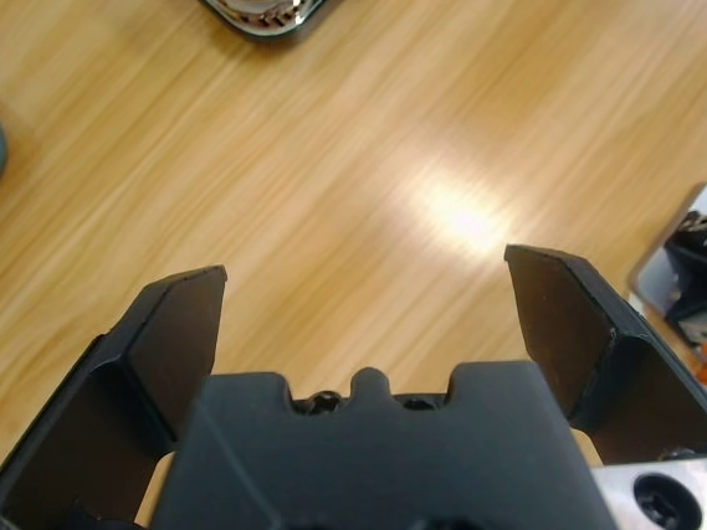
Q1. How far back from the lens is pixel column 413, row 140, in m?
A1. 0.256

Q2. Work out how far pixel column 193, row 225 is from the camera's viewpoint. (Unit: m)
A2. 0.239

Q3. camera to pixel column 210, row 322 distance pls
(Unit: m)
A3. 0.111

